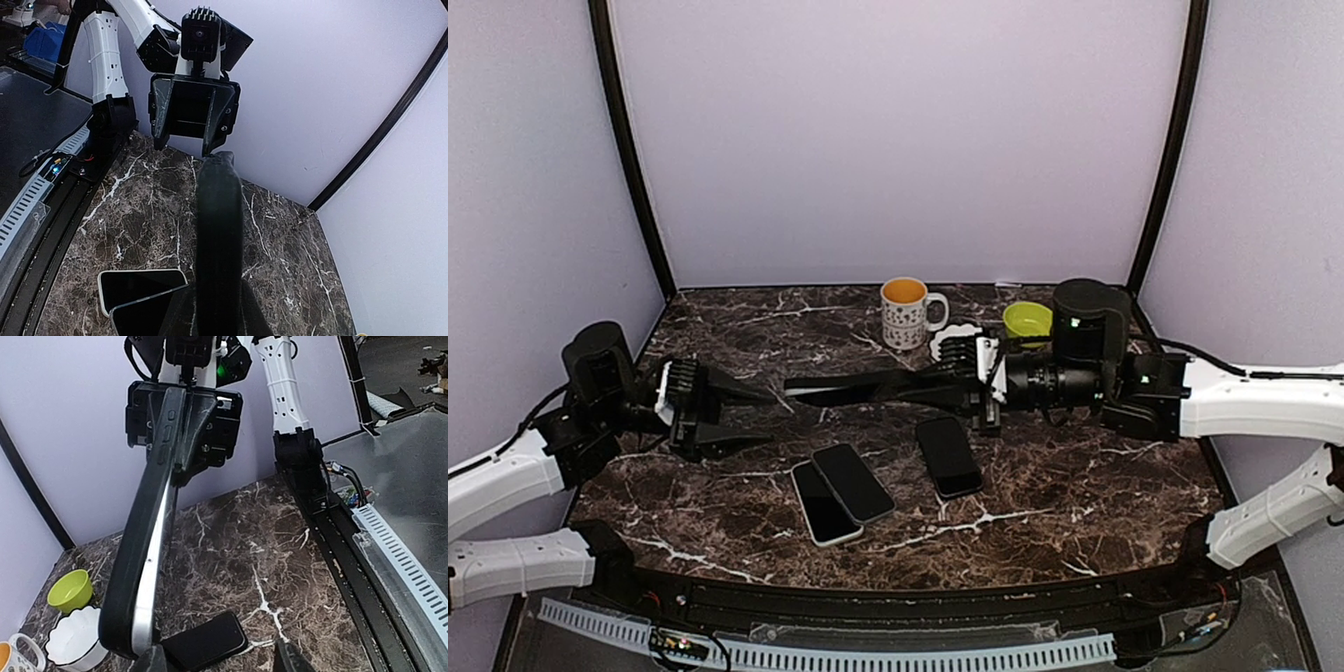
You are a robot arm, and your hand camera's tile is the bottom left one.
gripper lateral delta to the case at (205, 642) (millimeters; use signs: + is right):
-15
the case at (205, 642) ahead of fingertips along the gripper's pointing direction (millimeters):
224
